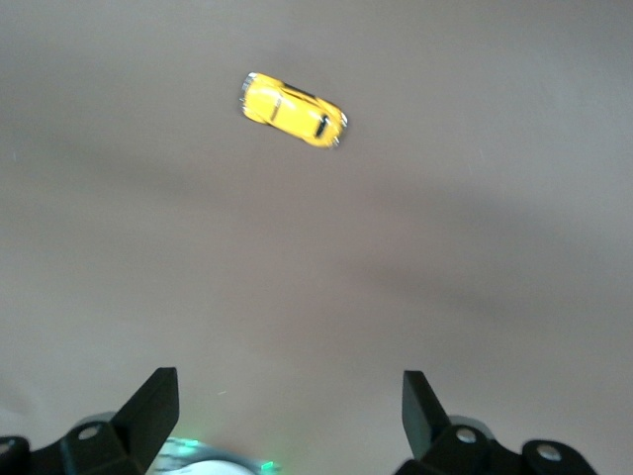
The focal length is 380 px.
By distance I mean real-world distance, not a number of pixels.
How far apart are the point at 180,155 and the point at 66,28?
16.9cm

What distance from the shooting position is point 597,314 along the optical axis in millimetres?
482

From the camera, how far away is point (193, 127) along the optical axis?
43.0cm

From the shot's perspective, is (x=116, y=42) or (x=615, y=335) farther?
(x=615, y=335)

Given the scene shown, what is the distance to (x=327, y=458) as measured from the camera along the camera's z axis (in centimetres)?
61.8

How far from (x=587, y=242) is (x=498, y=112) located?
19.4 cm

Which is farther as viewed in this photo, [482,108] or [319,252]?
[319,252]

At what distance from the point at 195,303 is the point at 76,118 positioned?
26.5 centimetres

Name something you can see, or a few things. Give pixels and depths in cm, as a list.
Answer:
- car (293, 110): 38.6 cm

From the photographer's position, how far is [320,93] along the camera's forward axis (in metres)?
0.408

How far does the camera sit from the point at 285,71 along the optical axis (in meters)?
0.402

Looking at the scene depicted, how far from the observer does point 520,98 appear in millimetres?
394

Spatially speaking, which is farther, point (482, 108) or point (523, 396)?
point (523, 396)

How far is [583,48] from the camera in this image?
37.3cm

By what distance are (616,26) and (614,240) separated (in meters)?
0.229

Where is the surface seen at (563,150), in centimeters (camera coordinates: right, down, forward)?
(26.5, -9.5, 41.1)

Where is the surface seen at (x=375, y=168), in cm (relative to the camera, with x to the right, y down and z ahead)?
(6.4, -8.0, 43.3)

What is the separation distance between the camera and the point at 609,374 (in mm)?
515
